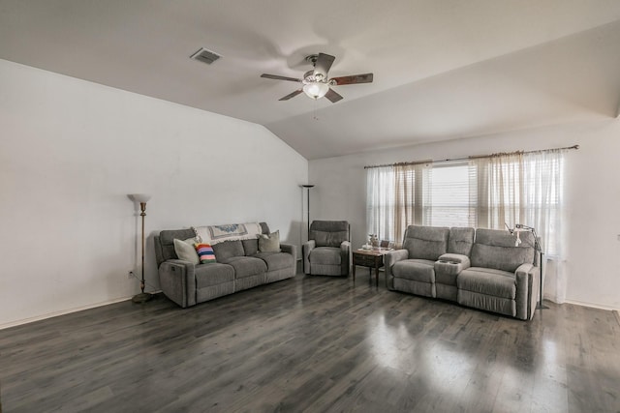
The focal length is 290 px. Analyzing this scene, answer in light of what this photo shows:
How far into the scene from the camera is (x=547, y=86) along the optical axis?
3354 millimetres

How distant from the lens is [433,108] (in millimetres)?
4180

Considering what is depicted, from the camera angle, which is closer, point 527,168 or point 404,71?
point 404,71

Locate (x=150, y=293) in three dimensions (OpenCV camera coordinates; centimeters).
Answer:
(-231, 127, 421)

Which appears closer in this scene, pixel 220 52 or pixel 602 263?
pixel 220 52

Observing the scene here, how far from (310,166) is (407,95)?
3.31m

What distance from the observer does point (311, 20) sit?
8.12 ft

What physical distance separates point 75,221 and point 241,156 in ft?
9.11

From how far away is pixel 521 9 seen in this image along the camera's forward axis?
2264mm

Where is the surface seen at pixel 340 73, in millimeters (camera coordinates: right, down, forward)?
(367, -1595, 3480)

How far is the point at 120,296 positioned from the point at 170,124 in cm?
263

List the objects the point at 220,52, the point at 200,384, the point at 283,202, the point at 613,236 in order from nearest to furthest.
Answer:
the point at 200,384
the point at 220,52
the point at 613,236
the point at 283,202

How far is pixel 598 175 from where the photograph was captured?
371cm

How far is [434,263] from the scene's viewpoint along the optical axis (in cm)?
414

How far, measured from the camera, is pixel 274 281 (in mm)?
4879

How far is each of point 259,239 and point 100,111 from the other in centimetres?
298

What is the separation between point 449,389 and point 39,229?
4500mm

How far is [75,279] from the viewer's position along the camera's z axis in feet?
11.9

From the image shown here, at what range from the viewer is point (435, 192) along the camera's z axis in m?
5.10

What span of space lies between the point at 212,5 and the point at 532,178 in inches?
177

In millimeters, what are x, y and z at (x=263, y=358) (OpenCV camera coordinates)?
(-411, 1329, 2531)

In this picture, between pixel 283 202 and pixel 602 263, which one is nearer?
pixel 602 263

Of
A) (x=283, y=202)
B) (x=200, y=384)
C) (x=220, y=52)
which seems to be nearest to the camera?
(x=200, y=384)
